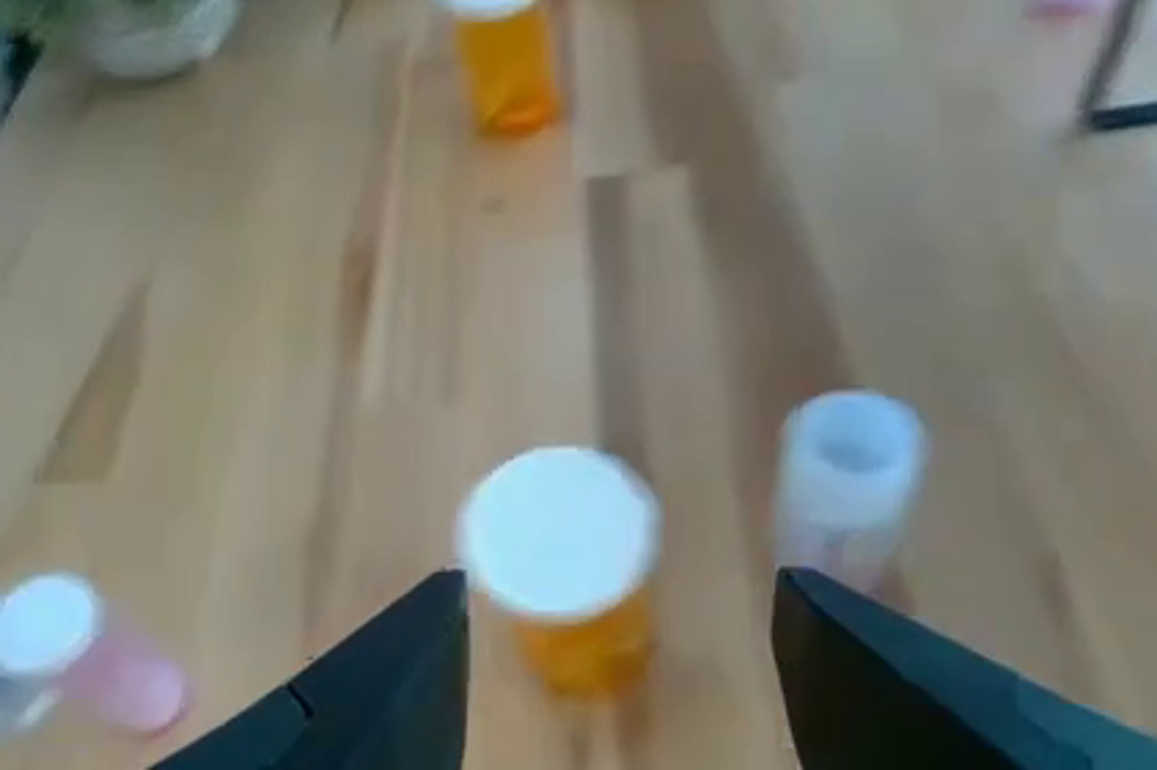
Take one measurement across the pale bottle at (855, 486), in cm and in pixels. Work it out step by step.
Actual size: about 3.3 cm
Opposite edges: (780, 463), (911, 504)
Size in pixels = sqrt((911 - 780)^2 + (504 - 463)^2) = 137 px
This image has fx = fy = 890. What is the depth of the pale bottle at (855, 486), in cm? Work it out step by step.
Distance from the camera = focal length * actual size / size in pixels = 890 * 3.3 / 137 = 21.4 cm
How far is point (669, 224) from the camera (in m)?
0.359
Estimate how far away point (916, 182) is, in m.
0.350
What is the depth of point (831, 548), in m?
0.233
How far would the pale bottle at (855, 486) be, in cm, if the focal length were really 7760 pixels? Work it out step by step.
Distance from the camera = focal length * actual size / size in pixels = 7760 * 3.3 / 137 = 186.9 cm
